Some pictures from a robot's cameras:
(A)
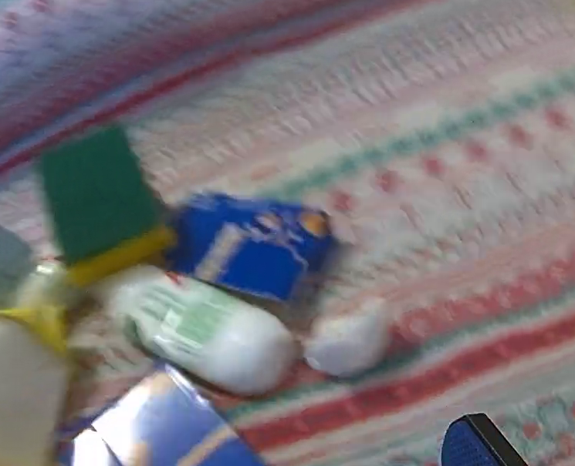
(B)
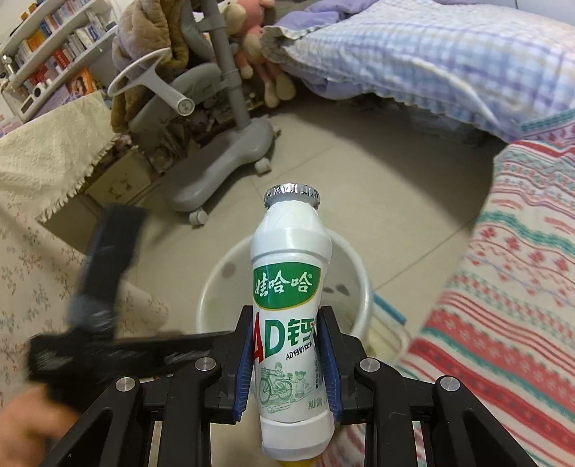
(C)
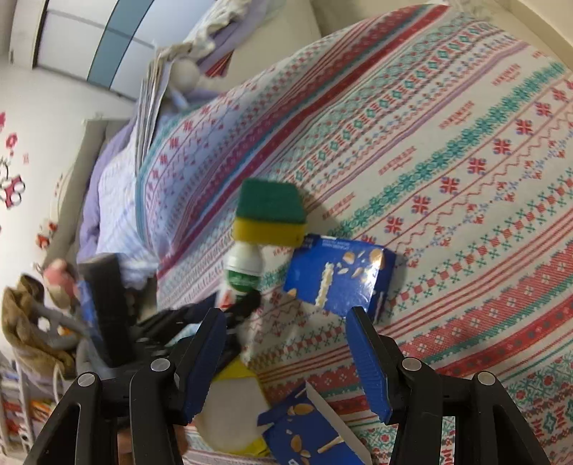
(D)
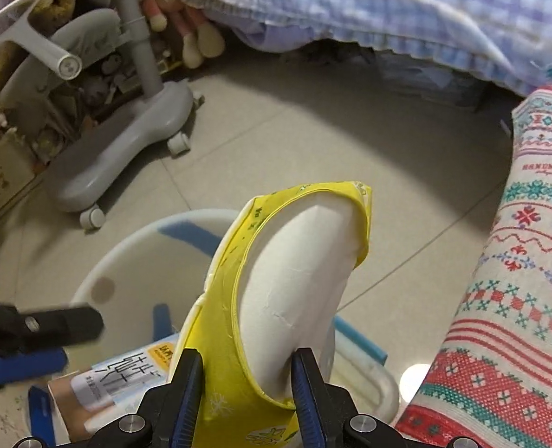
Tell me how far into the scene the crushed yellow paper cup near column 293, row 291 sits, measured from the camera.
11.4 cm

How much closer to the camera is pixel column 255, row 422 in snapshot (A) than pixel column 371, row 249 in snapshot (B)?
36.4 cm

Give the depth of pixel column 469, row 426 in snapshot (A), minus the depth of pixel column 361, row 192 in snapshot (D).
-3.9 cm

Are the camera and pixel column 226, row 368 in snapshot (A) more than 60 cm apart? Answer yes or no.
no

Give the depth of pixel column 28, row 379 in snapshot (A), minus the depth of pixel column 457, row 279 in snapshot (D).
-22.2 cm

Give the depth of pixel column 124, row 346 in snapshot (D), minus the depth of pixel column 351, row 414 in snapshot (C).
6.0 cm

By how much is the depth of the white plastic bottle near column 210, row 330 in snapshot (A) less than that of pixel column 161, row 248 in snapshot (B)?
72.4 cm

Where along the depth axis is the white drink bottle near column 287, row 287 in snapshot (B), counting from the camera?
9.2 cm

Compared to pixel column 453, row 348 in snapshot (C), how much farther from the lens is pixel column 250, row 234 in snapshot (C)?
8.3 cm

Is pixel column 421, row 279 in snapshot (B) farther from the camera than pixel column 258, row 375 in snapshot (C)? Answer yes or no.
yes

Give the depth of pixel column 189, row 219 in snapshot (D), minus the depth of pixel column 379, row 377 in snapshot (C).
20.0 cm

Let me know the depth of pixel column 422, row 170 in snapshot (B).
72.8 cm

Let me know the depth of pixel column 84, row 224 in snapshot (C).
108.7 cm

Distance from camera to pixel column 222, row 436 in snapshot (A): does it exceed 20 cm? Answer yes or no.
yes

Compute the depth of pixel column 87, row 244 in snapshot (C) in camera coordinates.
104.4 cm

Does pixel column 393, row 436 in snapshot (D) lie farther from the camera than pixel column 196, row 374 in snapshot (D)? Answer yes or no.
no

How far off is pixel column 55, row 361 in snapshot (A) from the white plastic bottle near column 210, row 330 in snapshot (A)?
9.7 cm

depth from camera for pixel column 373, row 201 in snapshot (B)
72.8 cm

